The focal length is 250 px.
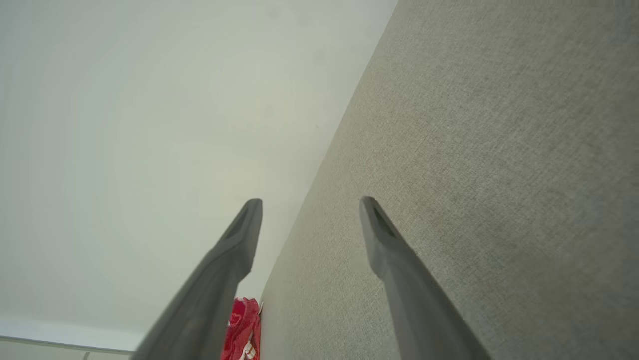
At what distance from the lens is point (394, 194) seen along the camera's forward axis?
219mm

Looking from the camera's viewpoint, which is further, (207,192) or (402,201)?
(207,192)

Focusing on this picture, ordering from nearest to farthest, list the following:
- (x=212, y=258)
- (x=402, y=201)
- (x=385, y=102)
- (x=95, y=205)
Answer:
(x=212, y=258), (x=402, y=201), (x=385, y=102), (x=95, y=205)

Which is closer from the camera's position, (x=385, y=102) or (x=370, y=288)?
(x=370, y=288)

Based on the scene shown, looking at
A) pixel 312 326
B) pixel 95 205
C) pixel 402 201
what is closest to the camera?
pixel 402 201

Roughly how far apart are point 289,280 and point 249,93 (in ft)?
1.368

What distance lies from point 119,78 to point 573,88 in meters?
0.722

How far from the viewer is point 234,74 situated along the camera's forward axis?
0.530 meters

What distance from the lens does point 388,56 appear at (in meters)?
0.309

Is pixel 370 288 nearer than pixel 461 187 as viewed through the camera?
No

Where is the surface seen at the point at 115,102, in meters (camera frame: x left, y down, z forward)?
(0.471, -0.220, 0.543)

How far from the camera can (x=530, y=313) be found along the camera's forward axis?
11.4cm

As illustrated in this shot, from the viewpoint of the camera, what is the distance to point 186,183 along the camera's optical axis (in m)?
0.677

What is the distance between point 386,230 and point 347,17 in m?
0.543

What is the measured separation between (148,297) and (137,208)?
436mm

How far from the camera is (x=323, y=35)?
1.637 ft

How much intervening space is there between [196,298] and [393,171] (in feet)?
0.649

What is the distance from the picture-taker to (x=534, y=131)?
127 millimetres

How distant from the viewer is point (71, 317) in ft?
2.726

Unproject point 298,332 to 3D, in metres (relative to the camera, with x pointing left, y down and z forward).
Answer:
(0.031, 0.186, 0.341)

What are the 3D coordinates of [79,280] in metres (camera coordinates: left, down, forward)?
(0.843, 0.284, 0.817)

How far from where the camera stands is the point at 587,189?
0.103 m

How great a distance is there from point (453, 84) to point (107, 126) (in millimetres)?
731
